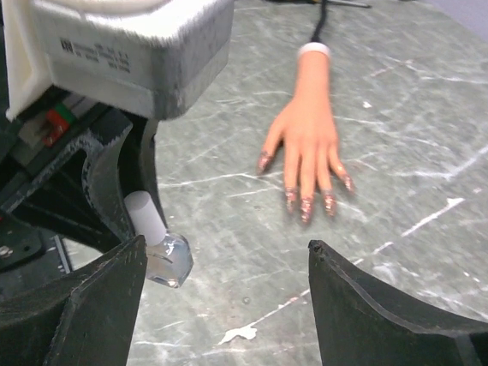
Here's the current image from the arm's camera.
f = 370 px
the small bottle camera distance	21.7 centimeters
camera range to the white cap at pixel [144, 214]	19.9 centimeters
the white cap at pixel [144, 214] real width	1.5 centimeters
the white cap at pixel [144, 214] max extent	3.2 centimeters
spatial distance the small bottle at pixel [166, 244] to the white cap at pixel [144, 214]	2.8 centimeters
